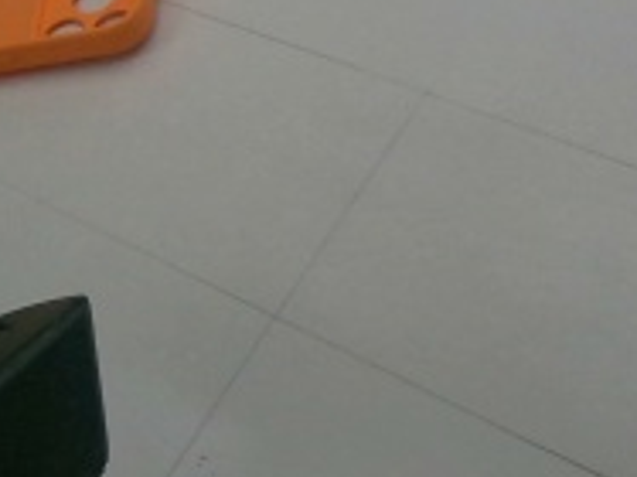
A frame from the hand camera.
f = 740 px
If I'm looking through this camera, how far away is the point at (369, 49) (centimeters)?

26.2

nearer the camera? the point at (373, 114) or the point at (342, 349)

point at (342, 349)

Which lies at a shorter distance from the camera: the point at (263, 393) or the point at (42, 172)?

point at (263, 393)

